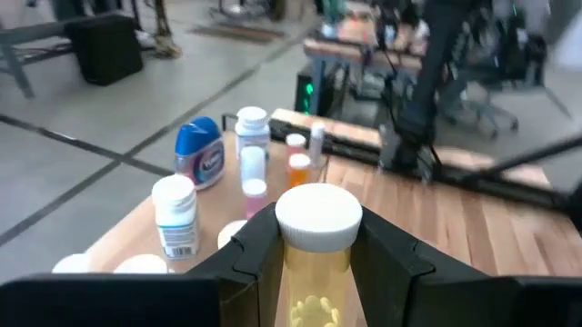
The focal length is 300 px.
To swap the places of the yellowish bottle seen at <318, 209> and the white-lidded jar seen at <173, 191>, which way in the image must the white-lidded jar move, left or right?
Right
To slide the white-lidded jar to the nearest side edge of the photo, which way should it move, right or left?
Left
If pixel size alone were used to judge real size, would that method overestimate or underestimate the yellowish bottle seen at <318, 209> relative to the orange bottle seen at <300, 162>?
Overestimate
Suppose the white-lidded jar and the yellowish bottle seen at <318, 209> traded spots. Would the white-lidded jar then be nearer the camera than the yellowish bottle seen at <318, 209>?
Yes
